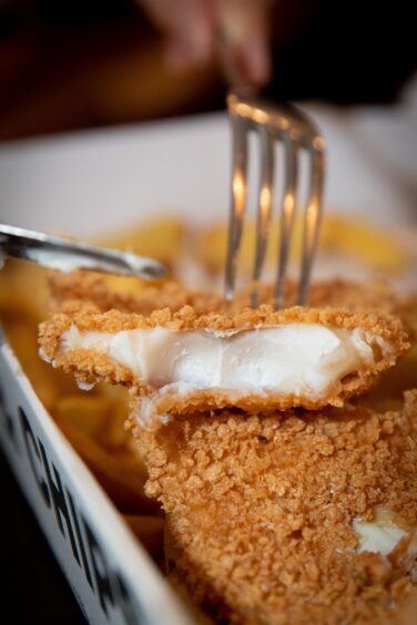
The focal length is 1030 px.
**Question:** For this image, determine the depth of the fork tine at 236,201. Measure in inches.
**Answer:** 10.6

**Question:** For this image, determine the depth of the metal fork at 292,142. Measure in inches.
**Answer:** 11.4

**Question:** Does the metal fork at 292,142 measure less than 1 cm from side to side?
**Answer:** no

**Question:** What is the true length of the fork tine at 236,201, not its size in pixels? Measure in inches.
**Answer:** 1.9

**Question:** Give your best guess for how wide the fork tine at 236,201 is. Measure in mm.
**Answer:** 4

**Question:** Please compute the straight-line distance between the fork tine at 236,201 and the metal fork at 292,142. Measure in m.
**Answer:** 0.033

